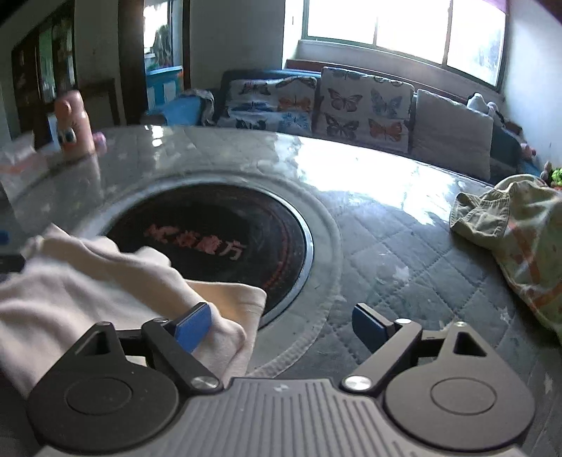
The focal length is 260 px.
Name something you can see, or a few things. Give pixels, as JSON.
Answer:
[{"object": "crumpled green patterned garment", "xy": [509, 229]}]

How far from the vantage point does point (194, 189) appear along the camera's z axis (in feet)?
1.065

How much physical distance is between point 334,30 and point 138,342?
2726 mm

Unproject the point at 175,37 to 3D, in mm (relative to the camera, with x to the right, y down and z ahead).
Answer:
(-1631, -3183, 2847)

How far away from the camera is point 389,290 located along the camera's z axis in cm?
21.0

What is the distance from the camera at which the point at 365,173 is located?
0.378 m

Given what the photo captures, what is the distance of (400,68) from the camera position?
1761 mm

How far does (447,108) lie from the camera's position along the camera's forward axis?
49.03 inches

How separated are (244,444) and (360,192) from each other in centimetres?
33.5

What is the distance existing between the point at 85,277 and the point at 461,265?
1.210ft

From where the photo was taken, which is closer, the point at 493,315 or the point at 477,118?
the point at 493,315

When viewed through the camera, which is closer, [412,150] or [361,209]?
[361,209]

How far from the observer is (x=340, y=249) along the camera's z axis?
24.9cm

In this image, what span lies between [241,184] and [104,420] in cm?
32.1

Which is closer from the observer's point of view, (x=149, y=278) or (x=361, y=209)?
(x=149, y=278)

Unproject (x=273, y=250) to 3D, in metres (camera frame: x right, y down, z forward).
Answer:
(-0.008, 0.006, 0.246)

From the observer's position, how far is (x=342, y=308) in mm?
196

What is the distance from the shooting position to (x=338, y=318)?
0.189 meters
